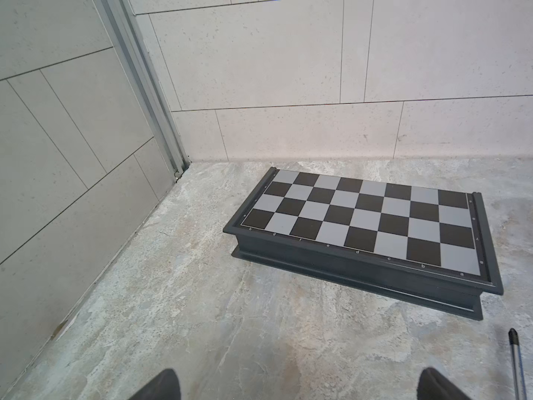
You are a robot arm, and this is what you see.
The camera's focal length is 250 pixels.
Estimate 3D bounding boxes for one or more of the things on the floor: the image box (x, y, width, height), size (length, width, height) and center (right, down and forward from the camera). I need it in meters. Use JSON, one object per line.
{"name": "folded chessboard box", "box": [224, 168, 279, 151], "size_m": [0.239, 0.111, 0.039], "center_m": [0.091, 0.031, 0.256]}

